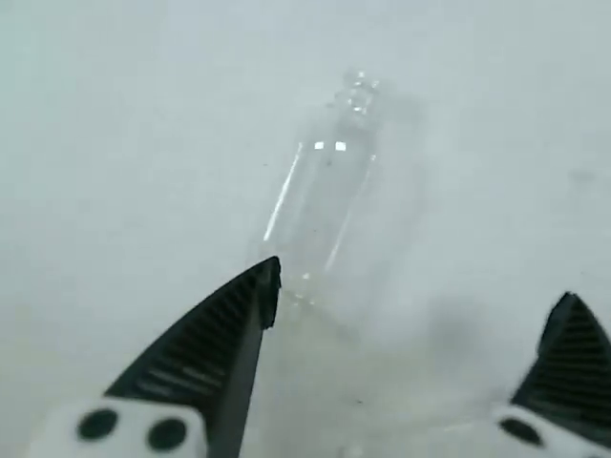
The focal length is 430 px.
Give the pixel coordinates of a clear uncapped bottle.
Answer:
[320, 210]

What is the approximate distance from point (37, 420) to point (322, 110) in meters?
0.280

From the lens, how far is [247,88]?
7.90 inches

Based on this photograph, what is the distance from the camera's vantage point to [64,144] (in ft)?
0.774

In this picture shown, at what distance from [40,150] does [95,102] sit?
4.8 cm

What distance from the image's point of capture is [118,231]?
0.237 m

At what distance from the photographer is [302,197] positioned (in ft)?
0.670

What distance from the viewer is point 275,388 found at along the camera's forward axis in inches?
8.96

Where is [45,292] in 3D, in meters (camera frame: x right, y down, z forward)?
(-0.164, 0.038, 0.262)

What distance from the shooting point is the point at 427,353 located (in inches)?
7.88

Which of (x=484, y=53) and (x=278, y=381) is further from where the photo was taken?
(x=278, y=381)

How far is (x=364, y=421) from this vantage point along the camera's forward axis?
0.216 metres

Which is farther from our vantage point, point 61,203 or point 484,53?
point 61,203

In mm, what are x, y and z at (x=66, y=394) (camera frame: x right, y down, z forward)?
(-158, 105, 275)

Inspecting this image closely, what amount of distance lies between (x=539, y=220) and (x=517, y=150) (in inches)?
1.20

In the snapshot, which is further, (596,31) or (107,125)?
(107,125)

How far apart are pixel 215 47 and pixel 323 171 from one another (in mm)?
76

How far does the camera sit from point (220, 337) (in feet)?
0.329
